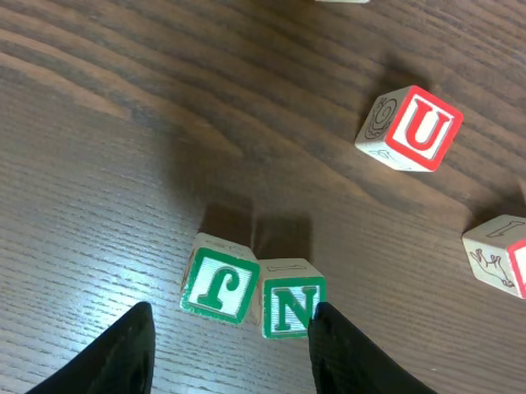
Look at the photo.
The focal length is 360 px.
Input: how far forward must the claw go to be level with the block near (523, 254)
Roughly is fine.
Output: 7 centimetres
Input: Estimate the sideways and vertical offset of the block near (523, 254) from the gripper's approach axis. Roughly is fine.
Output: 14 centimetres right; 3 centimetres down
